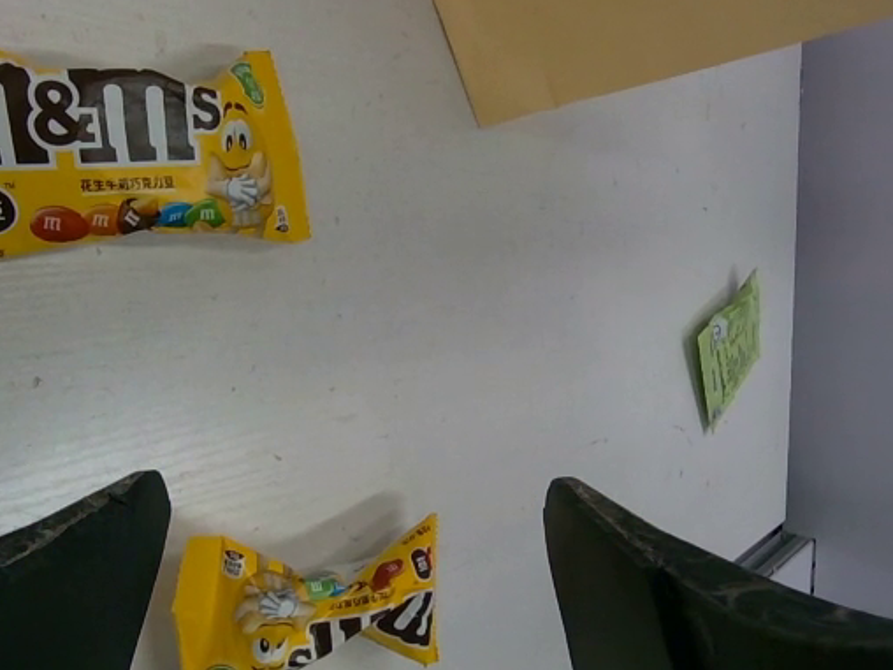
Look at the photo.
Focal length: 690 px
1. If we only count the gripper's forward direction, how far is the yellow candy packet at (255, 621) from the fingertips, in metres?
0.012 m
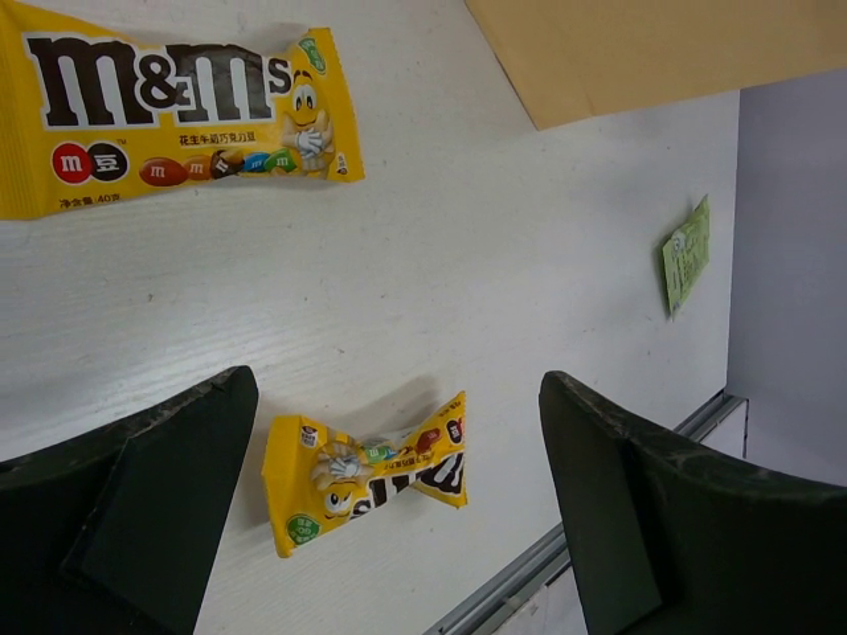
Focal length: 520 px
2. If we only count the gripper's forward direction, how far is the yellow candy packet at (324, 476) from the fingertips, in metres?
0.010 m
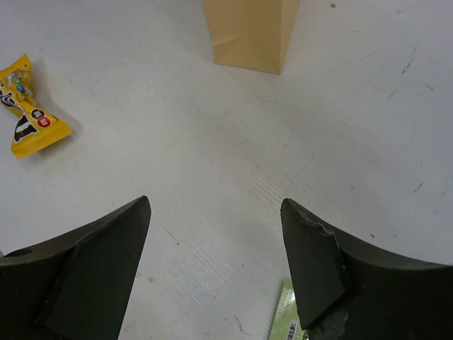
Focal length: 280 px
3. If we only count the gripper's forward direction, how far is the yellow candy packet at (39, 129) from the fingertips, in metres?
0.148 m
